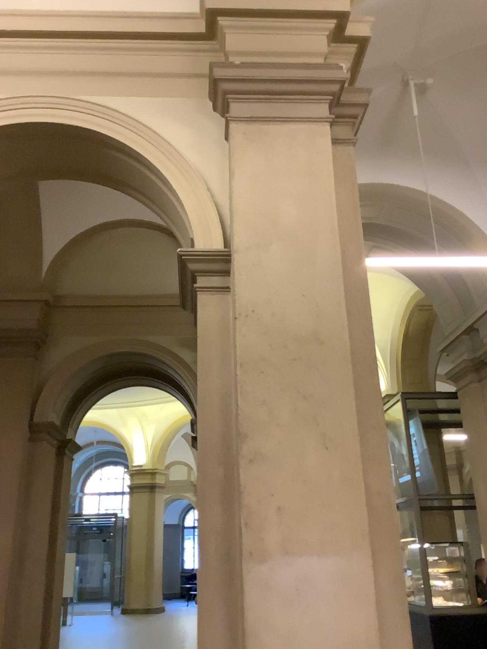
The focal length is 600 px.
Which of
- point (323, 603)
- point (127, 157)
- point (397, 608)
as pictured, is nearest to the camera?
point (323, 603)

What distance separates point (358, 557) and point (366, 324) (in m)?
1.12

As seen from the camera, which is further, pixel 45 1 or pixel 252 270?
pixel 45 1

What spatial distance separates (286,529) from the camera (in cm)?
250

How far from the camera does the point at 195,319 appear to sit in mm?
3053

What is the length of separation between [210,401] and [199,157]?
55.6 inches

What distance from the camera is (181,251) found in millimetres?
3171

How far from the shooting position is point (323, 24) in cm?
346

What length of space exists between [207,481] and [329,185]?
1613 mm

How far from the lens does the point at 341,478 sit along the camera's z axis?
2.63 metres

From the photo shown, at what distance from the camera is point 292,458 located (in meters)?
2.60

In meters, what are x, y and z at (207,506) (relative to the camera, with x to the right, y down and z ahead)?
(-0.16, 0.80, 2.66)

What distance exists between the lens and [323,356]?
2.79 meters

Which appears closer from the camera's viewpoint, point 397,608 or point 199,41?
point 397,608

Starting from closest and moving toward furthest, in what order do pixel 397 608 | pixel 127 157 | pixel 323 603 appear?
pixel 323 603, pixel 397 608, pixel 127 157

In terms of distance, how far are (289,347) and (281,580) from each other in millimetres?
991

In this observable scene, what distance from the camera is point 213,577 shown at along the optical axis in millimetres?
2583

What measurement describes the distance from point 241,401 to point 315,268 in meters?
0.76

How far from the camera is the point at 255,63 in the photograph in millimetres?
3328

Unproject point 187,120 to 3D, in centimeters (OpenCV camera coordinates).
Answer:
(-33, -119, 346)

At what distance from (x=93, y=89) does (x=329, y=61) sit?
4.57 ft

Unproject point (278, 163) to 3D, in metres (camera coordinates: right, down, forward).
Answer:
(0.19, -0.86, 3.16)
